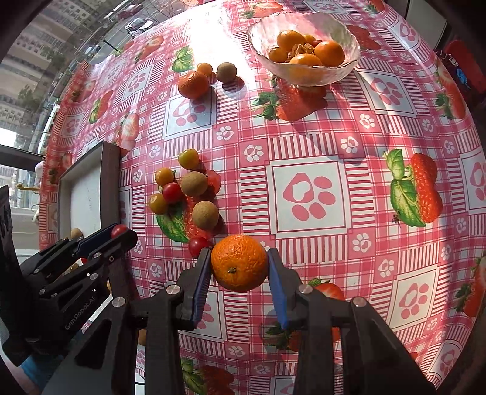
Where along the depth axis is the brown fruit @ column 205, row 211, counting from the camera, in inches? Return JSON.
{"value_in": 6.4}

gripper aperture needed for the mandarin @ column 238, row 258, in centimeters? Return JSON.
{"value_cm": 3.2}

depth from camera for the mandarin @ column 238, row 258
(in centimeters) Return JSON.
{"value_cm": 10.0}

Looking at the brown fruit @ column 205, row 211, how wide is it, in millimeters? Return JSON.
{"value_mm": 25}

